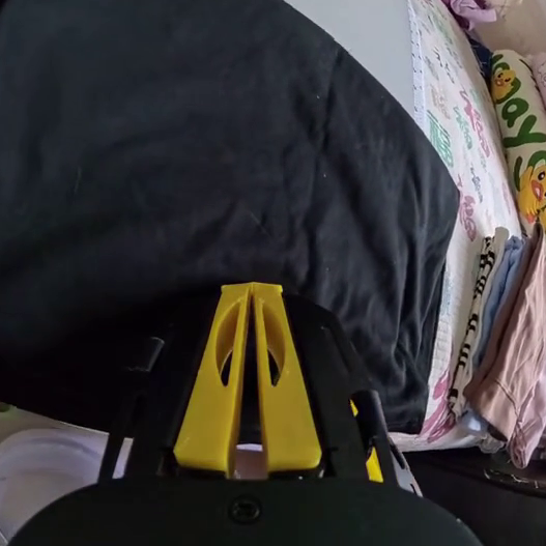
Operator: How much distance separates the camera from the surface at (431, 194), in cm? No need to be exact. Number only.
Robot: 35
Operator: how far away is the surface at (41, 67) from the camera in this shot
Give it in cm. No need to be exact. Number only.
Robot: 11
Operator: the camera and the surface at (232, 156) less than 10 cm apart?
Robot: nope
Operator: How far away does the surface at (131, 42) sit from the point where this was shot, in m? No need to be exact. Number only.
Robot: 0.14
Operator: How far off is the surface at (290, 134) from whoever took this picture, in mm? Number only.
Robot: 224
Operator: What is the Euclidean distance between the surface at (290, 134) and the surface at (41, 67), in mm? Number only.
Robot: 185
